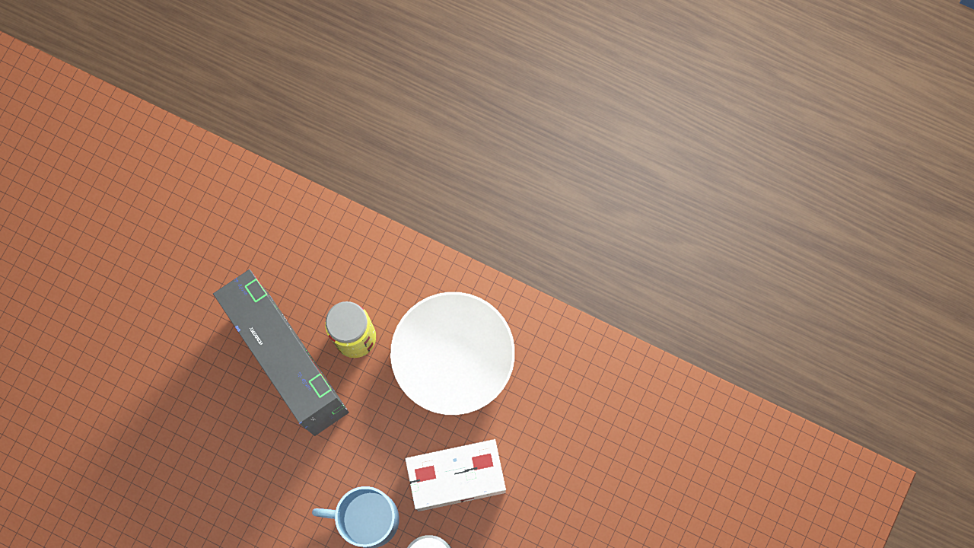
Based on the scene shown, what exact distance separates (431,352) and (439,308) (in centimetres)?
6.4

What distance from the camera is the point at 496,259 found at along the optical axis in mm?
2864

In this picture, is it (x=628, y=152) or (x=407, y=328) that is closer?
(x=407, y=328)

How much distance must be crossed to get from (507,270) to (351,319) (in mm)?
941

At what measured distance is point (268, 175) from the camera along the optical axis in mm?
2127

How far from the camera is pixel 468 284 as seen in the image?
2.090m

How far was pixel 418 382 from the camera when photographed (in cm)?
204.5

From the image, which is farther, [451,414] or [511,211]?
[511,211]

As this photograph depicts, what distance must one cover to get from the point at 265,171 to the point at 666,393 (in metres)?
0.669

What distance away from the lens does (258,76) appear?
2949 millimetres

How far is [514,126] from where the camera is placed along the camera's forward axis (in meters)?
2.922

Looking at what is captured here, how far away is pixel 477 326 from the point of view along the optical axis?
2064mm

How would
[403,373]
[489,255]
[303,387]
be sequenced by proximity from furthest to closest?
[489,255] > [403,373] > [303,387]

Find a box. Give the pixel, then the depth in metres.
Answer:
(455,476), 1.964 metres

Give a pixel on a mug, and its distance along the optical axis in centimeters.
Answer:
(364,517), 201.7 centimeters

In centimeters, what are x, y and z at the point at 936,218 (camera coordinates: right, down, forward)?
(89.7, -11.0, 287.5)

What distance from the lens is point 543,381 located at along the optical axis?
205.9 cm

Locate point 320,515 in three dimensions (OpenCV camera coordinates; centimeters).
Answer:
(-22.5, 32.6, 194.5)

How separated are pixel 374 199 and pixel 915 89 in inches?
44.17
